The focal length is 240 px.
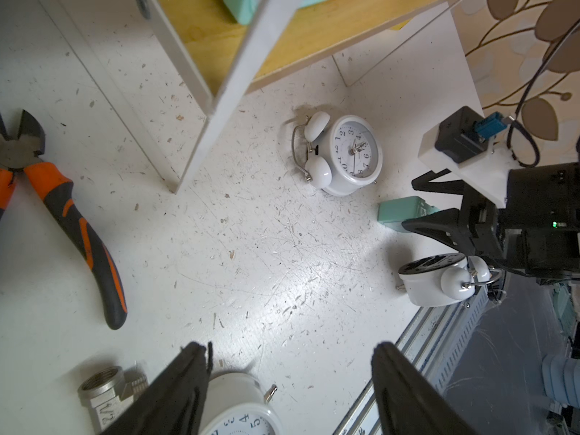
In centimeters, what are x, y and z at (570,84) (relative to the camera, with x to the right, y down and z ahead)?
(61.7, -27.4, 52.9)

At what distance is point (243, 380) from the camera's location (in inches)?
8.52

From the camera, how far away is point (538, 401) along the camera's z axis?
57.3 centimetres

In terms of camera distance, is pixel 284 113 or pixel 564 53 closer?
pixel 284 113

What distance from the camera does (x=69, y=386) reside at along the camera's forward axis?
0.559 ft

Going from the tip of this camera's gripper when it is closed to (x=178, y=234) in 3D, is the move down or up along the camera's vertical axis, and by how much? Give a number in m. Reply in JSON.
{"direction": "up", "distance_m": 0.036}

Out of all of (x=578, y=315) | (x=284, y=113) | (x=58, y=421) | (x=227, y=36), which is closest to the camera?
(x=227, y=36)

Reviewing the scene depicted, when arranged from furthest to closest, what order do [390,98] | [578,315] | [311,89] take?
[578,315]
[390,98]
[311,89]

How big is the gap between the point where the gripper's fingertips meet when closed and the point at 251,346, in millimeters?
164

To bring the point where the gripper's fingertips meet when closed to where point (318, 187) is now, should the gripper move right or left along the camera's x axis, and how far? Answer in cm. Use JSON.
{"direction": "right", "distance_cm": 3.2}

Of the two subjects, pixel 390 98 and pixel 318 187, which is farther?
pixel 390 98

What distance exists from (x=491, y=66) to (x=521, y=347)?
0.643m

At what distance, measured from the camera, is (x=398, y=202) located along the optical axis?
13.05 inches

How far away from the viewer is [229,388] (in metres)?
0.204

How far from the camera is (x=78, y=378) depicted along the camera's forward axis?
0.568 ft

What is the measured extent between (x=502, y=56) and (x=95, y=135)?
839 millimetres

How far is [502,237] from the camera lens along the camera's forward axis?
0.256 metres

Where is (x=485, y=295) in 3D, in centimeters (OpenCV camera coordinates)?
(40.2, 15.0, 49.6)

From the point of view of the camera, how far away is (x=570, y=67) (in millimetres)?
520

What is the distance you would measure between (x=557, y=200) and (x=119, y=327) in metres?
0.369

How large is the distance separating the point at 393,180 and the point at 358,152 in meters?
0.121

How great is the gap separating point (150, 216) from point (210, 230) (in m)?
0.051

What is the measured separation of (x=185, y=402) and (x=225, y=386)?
0.499 ft

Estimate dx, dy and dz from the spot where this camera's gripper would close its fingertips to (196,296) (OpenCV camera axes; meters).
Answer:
(-0.084, 0.016, 0.123)

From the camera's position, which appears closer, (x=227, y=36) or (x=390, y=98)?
(x=227, y=36)

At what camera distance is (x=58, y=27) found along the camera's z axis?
0.617 ft

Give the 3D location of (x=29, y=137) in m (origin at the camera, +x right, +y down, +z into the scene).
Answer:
(-0.176, -0.051, 0.164)
